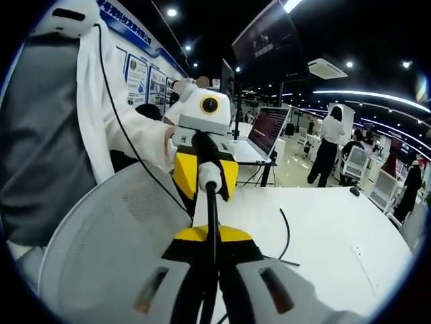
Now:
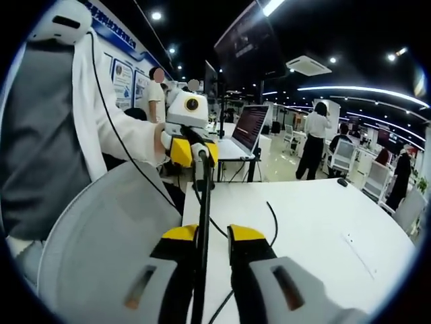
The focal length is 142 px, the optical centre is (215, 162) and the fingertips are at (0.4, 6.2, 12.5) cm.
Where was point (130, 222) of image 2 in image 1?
[138, 225]
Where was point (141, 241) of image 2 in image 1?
[148, 245]
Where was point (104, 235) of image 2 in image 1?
[109, 240]
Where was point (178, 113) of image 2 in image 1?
[193, 115]
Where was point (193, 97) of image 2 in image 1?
[212, 96]
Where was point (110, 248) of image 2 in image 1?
[115, 252]
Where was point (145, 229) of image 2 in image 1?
[154, 233]
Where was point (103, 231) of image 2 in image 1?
[108, 235]
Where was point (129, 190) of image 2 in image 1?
[138, 192]
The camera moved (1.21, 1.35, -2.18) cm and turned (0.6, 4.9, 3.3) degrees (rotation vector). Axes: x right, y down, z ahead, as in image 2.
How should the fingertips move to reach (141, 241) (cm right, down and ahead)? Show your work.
In image 1: (148, 245)
Lens distortion: too large to triangulate
Estimated depth ≈ 23.9 cm
Right of the camera ≈ -16.0 cm
Down from the camera ≈ 17.0 cm
From the fingertips = (right, down, depth) - fingertips = (-16.0, 17.0, 23.9) - (0.4, 6.2, 12.5) = (-16.4, 10.8, 11.4) cm
Between the fingers? no
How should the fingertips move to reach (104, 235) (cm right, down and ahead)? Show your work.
In image 1: (109, 240)
Lens distortion: too large to triangulate
Estimated depth ≈ 16.2 cm
Right of the camera ≈ -19.0 cm
Down from the camera ≈ 12.5 cm
From the fingertips = (right, down, depth) - fingertips = (-19.0, 12.5, 16.2) - (0.4, 6.2, 12.5) = (-19.4, 6.3, 3.7) cm
Between the fingers? no
